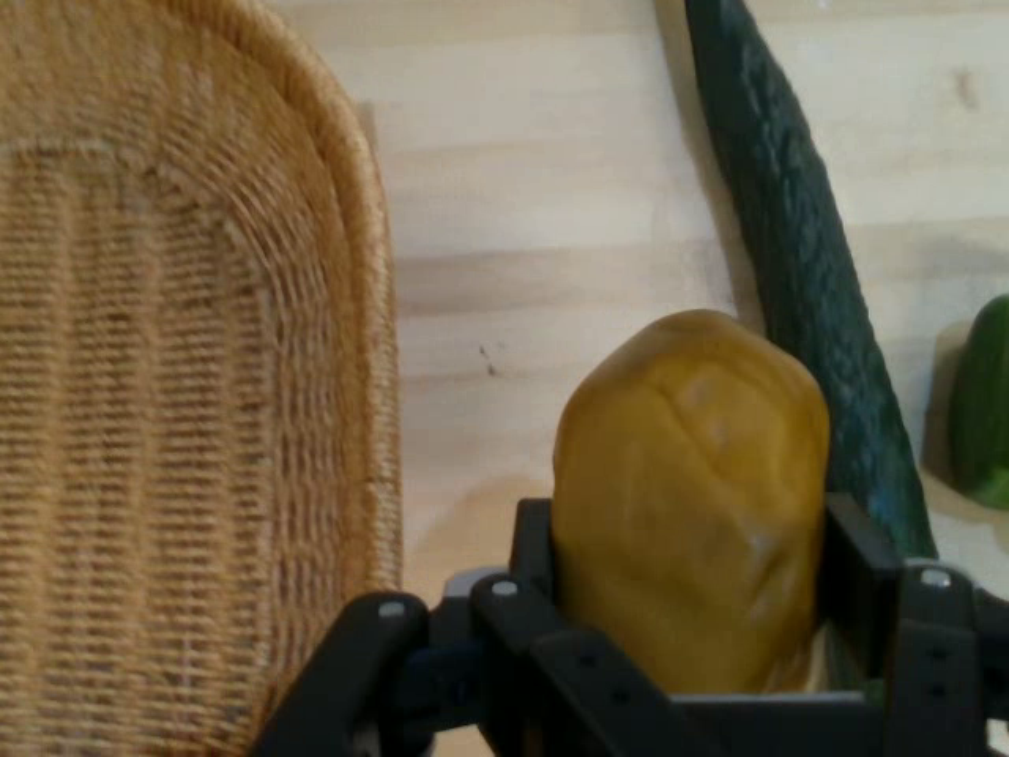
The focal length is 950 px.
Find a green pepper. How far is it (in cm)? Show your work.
Position in the image: (986, 404)
Edges: (977, 314), (977, 503)
Span in the image = 503 - 314 = 189 px
True span ≈ 6.9 cm
Distance from the camera = focal length · true span / span in the image = 950 · 6.9 / 189 = 34.7 cm
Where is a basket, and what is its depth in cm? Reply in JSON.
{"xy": [189, 395], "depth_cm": 33.3}
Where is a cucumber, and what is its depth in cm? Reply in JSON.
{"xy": [796, 268], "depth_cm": 34.7}
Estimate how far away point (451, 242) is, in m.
0.376
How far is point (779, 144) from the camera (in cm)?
35.9
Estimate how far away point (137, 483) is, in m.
0.323
